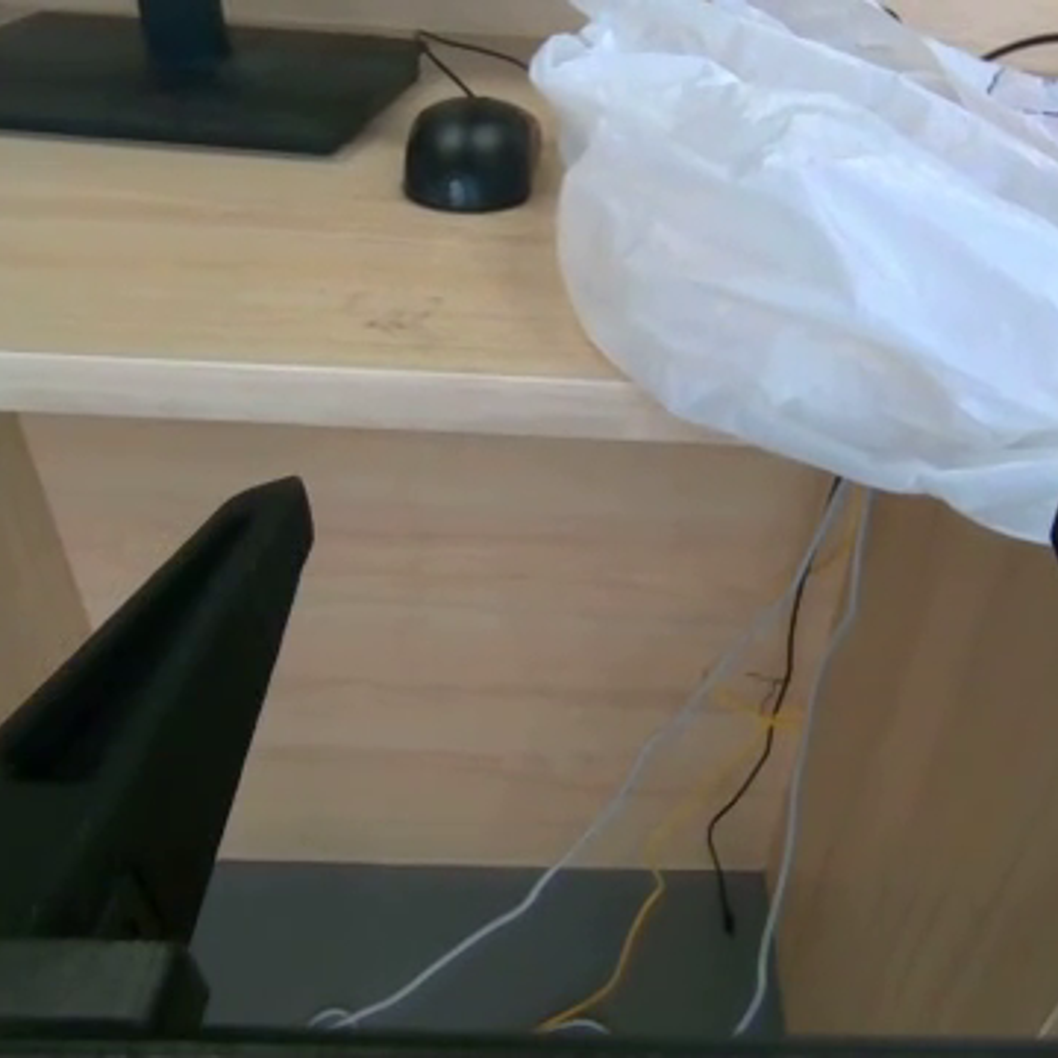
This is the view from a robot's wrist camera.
Compute the depth of the black mouse in camera coordinates.
14.2 inches.
What's the grasp width for the black mouse?
2.0 inches.
What depth would a depth sensor at the camera report for the bag?
8.2 inches.
